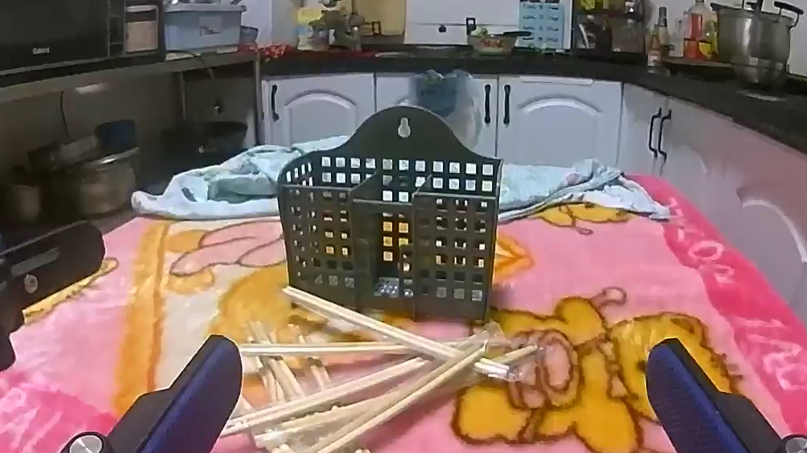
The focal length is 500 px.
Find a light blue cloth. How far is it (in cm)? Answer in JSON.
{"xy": [240, 187], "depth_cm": 67.6}
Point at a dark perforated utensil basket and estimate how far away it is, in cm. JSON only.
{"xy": [424, 253], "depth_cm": 38.4}
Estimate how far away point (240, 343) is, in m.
0.349
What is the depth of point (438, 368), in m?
0.306
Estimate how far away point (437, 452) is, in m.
0.259
